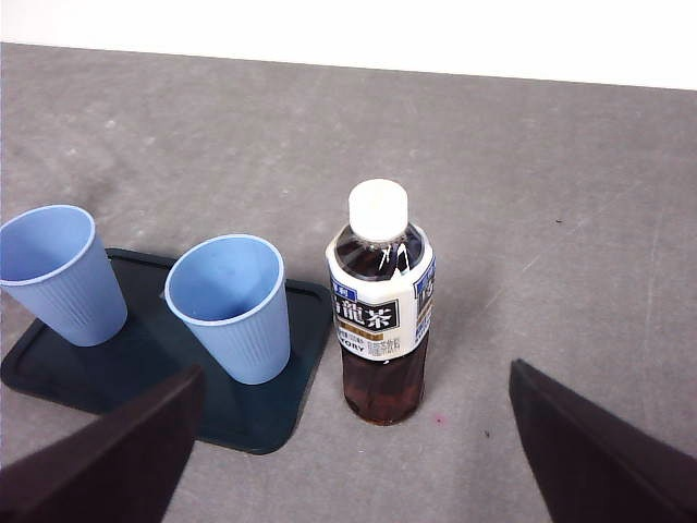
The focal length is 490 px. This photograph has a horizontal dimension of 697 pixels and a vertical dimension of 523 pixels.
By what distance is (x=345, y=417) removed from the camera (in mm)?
385

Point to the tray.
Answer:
(164, 380)

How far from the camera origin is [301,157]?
0.599m

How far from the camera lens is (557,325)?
432 millimetres

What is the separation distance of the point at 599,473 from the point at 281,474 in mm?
315

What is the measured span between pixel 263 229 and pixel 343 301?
271 mm

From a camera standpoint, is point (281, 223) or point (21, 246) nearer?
point (21, 246)

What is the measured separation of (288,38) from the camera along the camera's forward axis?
2.383ft

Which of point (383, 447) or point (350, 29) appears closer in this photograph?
point (383, 447)

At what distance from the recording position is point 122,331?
43.9cm

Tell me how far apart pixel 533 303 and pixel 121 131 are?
0.550 meters

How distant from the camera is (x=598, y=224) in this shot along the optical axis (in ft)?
1.662

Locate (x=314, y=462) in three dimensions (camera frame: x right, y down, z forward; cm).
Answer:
(-3.2, 15.0, 36.3)

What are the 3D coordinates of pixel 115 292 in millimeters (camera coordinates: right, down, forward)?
(-207, 28, 423)

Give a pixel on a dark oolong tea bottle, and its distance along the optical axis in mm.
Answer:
(380, 317), 274 mm

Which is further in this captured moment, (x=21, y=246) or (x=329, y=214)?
(x=329, y=214)

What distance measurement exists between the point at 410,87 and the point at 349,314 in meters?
0.500

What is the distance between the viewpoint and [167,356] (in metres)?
0.421

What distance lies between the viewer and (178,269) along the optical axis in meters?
0.354
